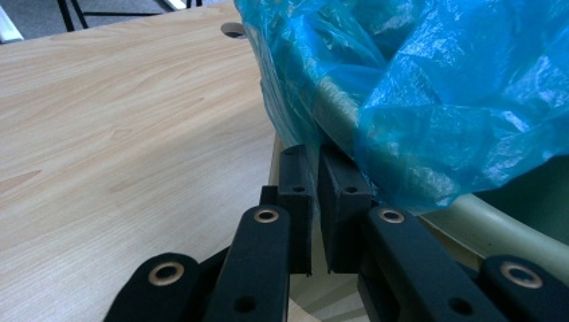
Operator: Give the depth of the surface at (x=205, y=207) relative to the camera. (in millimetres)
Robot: 270 millimetres.
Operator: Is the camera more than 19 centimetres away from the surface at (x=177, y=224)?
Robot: Yes.
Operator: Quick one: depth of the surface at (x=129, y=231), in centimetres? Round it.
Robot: 24 centimetres.
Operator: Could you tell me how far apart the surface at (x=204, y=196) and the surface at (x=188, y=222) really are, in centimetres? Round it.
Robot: 3 centimetres.
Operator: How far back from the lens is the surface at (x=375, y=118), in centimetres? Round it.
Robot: 8 centimetres.
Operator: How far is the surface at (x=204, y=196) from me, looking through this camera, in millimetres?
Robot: 276 millimetres.
